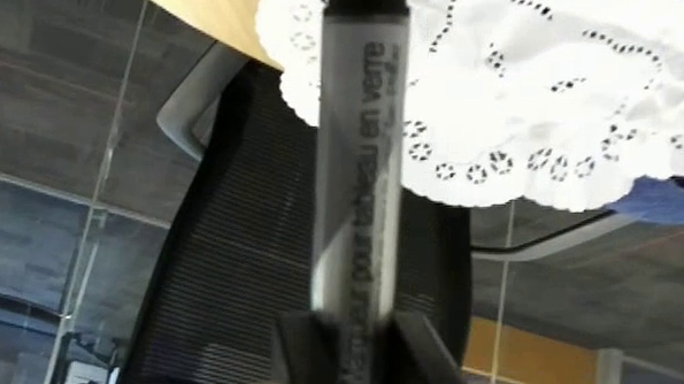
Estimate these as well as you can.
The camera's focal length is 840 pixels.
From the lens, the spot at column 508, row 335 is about three hundred ninety-two centimetres away.
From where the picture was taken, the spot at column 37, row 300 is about three hundred sixty-five centimetres away.
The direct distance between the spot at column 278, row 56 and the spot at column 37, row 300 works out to three hundred fifty-three centimetres.
